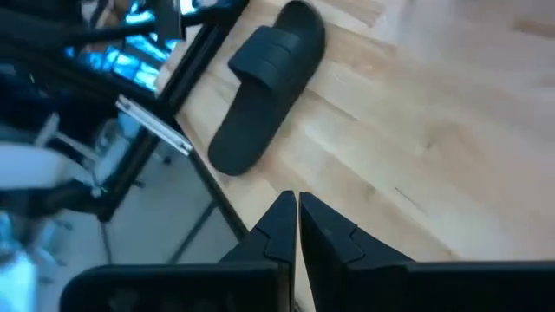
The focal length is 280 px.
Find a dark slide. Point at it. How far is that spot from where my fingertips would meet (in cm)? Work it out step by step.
Where the fingertips would meet: at (303, 203), depth ≈ 10.9 cm
Dark slide: at (274, 61), depth ≈ 33.6 cm
Forward = object depth - fingertip depth = 33.6 - 10.9 = 22.7 cm
Right of the fingertips ≈ -1.3 cm
Down from the fingertips ≈ -12.9 cm
Distance = sqrt(forward^2 + right^2 + down^2) = sqrt(22.7^2 + (-1.3)^2 + (-12.9)^2) = 26.1 cm
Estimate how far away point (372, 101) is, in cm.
30.1
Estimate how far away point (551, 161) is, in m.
0.200
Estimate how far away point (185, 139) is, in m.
0.489
